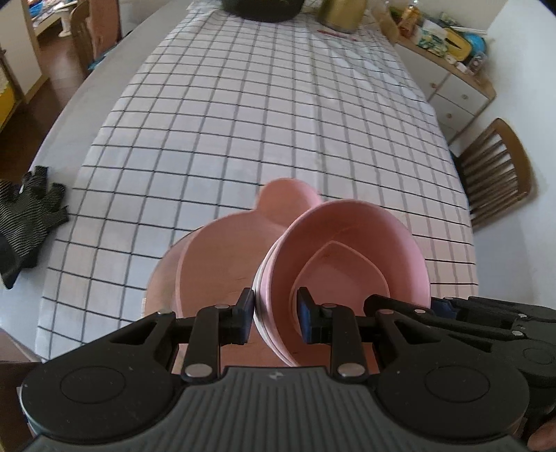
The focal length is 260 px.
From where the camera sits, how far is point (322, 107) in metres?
0.434

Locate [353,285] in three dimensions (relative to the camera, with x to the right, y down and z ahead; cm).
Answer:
(5.3, 3.7, 17.0)

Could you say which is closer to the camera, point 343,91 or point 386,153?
point 386,153

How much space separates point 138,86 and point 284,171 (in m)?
0.322

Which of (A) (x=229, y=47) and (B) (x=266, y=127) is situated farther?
(A) (x=229, y=47)

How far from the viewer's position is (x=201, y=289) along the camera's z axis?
24.6 cm

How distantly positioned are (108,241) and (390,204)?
0.401 meters

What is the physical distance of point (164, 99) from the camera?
0.370m

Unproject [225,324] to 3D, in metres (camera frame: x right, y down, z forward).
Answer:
(-0.020, 0.037, 0.097)

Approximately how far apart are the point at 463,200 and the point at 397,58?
0.527 meters

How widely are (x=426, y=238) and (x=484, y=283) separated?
2.841ft

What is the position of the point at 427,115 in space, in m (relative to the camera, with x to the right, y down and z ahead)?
(0.382, -0.293, 0.525)

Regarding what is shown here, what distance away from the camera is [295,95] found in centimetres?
43.5

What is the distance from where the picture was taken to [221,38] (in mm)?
480

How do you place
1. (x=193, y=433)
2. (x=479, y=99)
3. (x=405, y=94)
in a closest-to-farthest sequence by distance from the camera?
1. (x=193, y=433)
2. (x=405, y=94)
3. (x=479, y=99)

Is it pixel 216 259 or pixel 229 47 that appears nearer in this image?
pixel 216 259

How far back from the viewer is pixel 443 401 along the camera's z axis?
4.2cm

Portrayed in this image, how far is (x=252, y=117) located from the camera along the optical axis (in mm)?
388

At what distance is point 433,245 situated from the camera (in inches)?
14.50

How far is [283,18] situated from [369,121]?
1.437 feet

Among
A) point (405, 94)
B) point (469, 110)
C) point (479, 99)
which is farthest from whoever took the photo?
point (469, 110)

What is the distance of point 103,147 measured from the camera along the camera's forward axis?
313 mm

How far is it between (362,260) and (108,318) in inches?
10.51
